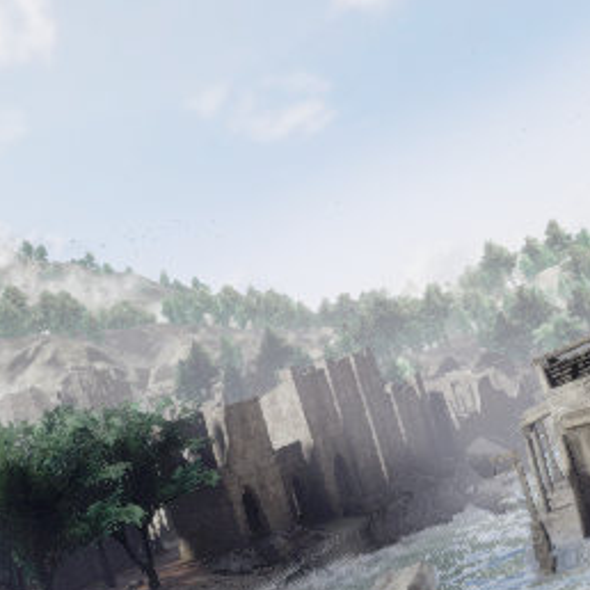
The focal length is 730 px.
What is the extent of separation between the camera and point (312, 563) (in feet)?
155

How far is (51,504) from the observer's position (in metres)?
36.8

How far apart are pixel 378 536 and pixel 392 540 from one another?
7.19 ft

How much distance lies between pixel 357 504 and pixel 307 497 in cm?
422

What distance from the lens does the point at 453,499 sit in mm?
59236

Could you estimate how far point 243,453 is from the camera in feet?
171

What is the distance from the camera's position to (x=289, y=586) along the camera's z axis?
141 ft

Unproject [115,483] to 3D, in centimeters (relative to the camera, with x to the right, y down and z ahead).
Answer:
(-1088, 1188, 4540)

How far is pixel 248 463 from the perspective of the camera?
171 ft

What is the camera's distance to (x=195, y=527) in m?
51.7

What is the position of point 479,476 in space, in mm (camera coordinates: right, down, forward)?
(17422, 17345, 66639)

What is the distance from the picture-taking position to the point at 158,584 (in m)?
45.1

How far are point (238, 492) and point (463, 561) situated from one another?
16.9m

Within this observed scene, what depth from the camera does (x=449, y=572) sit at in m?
38.9

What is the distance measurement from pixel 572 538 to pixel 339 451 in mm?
28469

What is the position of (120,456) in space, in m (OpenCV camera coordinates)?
(-10.64, 10.23, 45.62)
